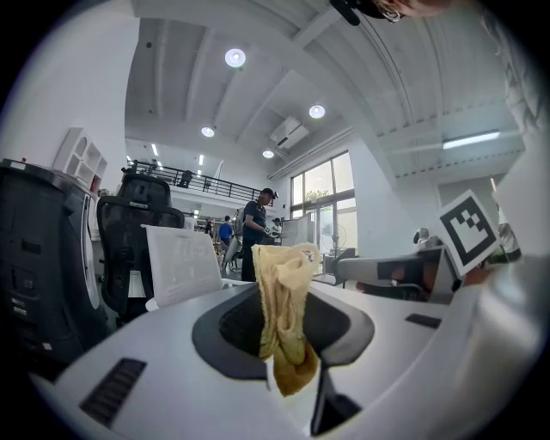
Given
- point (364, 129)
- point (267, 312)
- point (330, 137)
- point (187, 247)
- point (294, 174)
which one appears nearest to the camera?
point (267, 312)

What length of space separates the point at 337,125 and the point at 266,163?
155.22 inches

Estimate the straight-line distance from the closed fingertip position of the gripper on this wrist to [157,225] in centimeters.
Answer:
77.3

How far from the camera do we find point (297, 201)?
6164 millimetres

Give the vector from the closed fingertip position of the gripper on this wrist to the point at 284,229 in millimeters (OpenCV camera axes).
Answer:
(108, 137, 2025)

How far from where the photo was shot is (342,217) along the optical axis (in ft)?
14.24

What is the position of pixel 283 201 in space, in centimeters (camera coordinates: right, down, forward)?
(31.9, -87.8, 669.1)

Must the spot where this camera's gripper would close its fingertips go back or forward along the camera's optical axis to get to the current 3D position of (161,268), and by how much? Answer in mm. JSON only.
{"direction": "forward", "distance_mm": 325}

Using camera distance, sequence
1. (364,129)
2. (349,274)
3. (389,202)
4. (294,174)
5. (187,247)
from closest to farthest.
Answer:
(349,274), (187,247), (364,129), (389,202), (294,174)

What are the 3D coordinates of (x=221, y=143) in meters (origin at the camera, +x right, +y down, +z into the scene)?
(-2.564, -3.474, 5.233)

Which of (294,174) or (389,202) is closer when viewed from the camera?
(389,202)

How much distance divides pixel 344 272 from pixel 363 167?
474.7 cm

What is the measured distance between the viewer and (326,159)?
5.02 m

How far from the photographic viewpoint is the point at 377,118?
1.30m

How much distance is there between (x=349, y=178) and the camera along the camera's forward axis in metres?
4.23

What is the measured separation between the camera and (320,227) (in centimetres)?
499.6

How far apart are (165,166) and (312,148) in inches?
256.02

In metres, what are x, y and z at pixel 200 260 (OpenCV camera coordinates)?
(-0.459, 0.256, 0.697)

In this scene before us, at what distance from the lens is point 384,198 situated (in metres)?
3.05

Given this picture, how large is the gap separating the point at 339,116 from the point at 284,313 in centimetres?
592.4

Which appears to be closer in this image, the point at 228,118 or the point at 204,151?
the point at 228,118

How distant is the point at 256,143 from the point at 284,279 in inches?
266.67

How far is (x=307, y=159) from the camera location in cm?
541.0

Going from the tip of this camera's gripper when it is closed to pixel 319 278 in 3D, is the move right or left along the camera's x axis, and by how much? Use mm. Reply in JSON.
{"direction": "right", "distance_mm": 519}

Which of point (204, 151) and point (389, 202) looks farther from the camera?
point (204, 151)

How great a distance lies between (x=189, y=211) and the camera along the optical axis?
5122mm

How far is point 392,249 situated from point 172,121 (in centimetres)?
886.7
